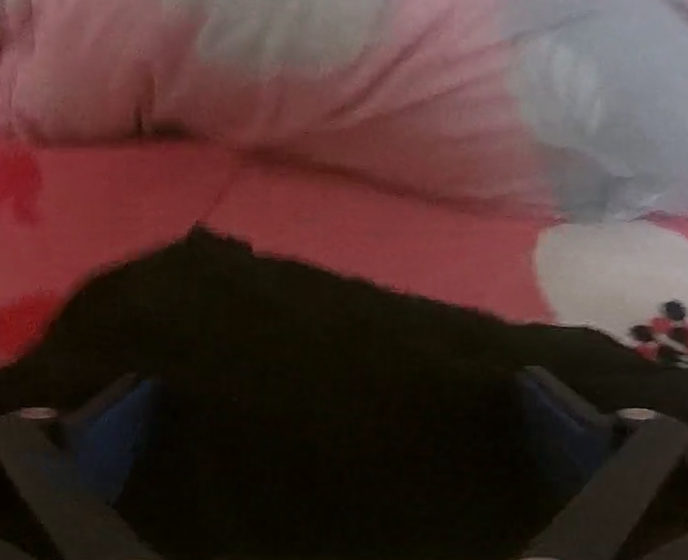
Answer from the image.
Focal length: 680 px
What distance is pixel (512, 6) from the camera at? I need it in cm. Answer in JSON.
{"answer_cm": 25.5}
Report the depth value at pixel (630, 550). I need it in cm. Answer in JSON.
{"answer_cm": 6.5}
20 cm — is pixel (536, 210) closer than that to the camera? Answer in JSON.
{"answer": false}
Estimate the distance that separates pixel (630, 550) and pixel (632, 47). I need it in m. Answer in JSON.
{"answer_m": 0.248}
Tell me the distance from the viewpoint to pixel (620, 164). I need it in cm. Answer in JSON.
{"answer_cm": 28.2}
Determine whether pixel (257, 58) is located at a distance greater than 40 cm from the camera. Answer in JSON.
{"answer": false}
